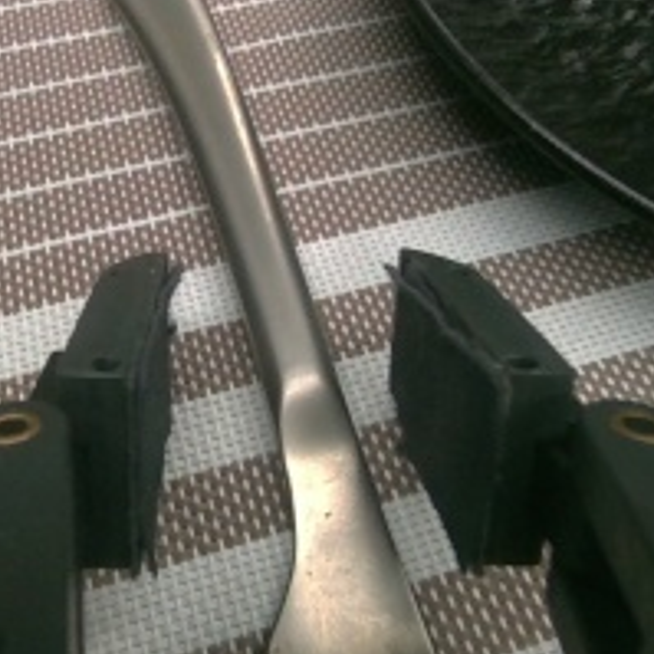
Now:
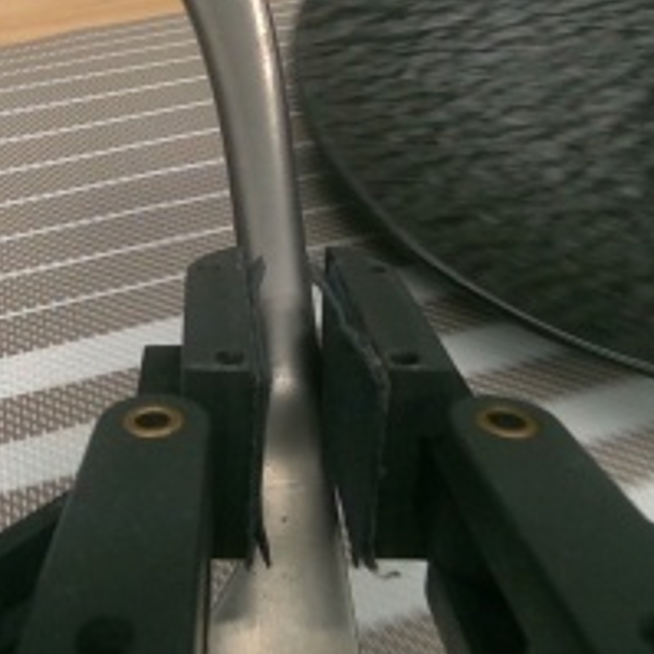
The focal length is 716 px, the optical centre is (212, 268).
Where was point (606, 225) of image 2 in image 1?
out of view
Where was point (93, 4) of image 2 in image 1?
out of view
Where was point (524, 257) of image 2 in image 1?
out of view
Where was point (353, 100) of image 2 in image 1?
out of view
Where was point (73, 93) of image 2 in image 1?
out of view
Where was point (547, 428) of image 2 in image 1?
on the gripper
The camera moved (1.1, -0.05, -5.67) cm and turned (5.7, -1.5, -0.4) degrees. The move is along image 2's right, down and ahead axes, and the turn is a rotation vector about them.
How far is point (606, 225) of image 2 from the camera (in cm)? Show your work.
In image 1: out of view, so can't triangulate
Estimated depth ≈ 18.1 cm
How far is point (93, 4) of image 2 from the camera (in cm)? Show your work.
In image 1: out of view, so can't triangulate
Estimated depth ≈ 29.3 cm
